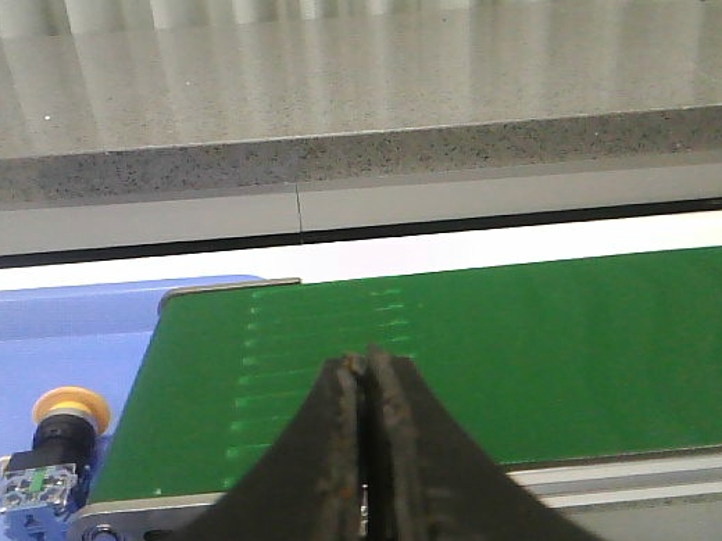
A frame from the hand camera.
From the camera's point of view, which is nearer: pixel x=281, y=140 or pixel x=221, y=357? Of pixel x=281, y=140 and pixel x=221, y=357, the camera is closer to pixel x=221, y=357.
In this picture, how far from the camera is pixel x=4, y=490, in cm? From the lens, pixel x=4, y=490 is about 31.7 centimeters away.
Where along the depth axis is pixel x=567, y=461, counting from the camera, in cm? The estimated depth of pixel x=567, y=461 from the camera is 25.6 centimeters.
